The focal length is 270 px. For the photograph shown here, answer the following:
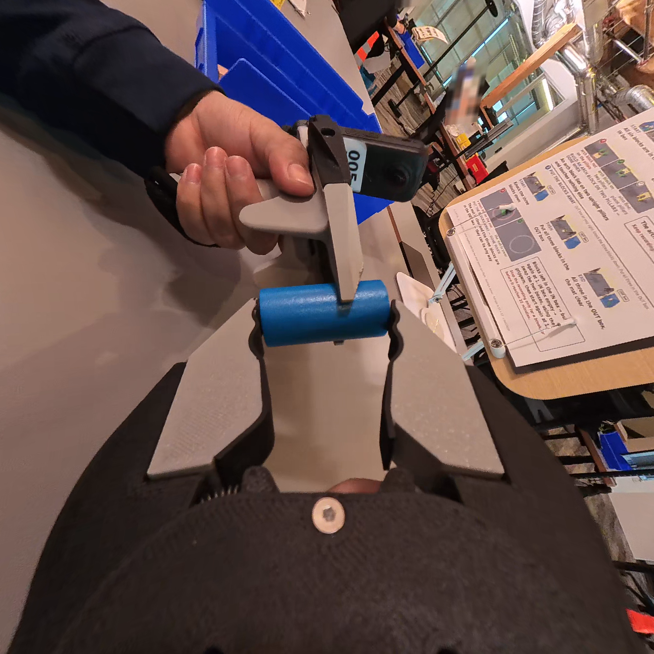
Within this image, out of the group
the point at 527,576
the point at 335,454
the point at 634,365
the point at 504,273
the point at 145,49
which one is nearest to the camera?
the point at 527,576

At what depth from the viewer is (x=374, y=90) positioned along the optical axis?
4.009m

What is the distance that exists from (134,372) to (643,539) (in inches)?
282.87

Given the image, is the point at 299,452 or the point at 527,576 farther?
the point at 299,452

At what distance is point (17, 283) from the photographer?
164 millimetres

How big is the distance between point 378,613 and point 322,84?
1.980ft

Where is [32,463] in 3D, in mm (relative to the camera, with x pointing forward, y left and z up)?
(141, 151, -70)

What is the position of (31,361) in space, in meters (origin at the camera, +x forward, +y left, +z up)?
(0.155, 0.167, -0.020)

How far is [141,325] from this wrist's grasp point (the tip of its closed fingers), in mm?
144

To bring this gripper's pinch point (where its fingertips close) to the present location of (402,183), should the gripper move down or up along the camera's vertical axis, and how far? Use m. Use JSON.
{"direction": "up", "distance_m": 0.105}

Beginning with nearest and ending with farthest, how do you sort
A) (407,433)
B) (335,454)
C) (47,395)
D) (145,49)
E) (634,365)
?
(407,433), (47,395), (145,49), (335,454), (634,365)

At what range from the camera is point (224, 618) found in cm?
3.9

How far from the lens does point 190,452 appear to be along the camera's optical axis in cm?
6.4

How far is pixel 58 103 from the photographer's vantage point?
0.610ft

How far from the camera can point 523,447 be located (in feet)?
0.216

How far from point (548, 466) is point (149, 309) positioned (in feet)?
0.789

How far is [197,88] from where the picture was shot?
185mm

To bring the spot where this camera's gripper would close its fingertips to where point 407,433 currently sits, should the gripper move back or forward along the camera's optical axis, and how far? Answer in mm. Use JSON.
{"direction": "back", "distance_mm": 84}

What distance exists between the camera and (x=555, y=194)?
38.8 cm

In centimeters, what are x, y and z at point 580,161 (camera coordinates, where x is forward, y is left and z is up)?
(38.3, -35.4, 23.1)

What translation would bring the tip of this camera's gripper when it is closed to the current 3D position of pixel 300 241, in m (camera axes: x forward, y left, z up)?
(0.042, 0.018, 0.046)

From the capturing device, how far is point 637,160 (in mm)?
350

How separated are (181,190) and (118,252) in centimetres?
8.5

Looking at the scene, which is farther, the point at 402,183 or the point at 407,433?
the point at 402,183

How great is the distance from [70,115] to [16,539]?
10.13 inches

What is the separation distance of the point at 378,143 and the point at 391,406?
0.211 m

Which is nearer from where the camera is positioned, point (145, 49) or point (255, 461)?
point (255, 461)
